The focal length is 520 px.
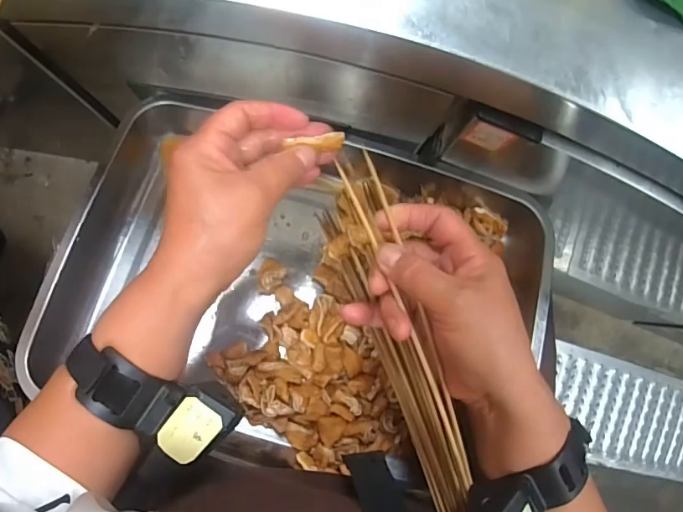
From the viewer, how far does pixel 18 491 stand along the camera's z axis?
218 mm

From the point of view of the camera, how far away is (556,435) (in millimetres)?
278

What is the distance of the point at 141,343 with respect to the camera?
0.840 ft

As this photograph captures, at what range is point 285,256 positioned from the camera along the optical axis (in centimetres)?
43.5

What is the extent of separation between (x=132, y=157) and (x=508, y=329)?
1.100 feet

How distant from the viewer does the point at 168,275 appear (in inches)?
10.32

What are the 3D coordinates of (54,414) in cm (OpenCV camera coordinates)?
(-15.7, 8.6, 24.3)

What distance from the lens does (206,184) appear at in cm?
27.2

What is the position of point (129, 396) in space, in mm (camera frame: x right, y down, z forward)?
(-113, 74, 251)

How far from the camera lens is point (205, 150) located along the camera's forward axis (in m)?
0.278

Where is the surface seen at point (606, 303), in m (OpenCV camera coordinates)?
(0.617, 0.086, 1.078)

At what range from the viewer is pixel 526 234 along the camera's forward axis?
44.2 centimetres

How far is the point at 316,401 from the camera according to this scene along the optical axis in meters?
0.369
